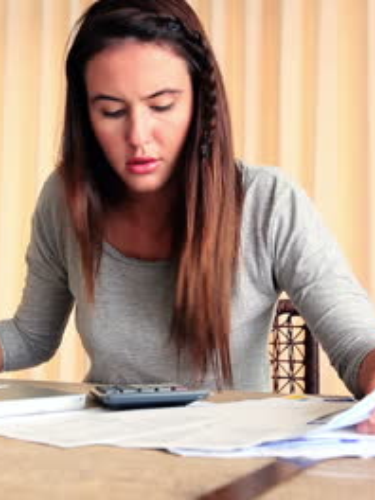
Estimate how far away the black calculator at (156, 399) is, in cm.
90.2
